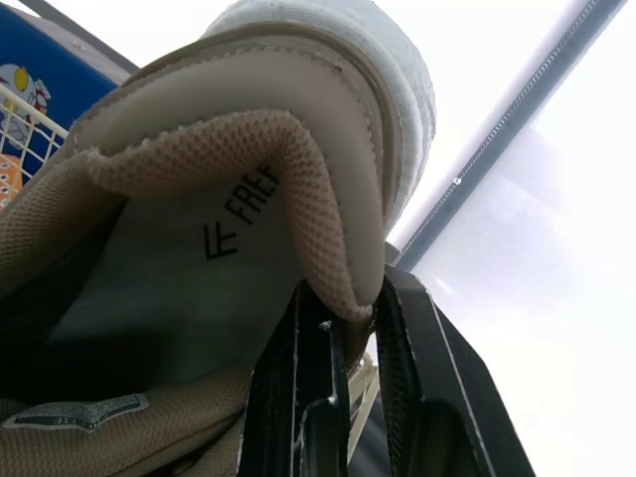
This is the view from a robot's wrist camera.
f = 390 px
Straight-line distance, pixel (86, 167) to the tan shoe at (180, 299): 5.2cm.
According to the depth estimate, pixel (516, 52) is 59.0cm from the camera.
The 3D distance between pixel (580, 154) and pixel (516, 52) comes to 18.4cm.
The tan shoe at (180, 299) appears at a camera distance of 10.8cm.
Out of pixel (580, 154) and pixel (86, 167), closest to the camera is pixel (86, 167).
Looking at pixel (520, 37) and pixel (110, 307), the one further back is pixel (520, 37).
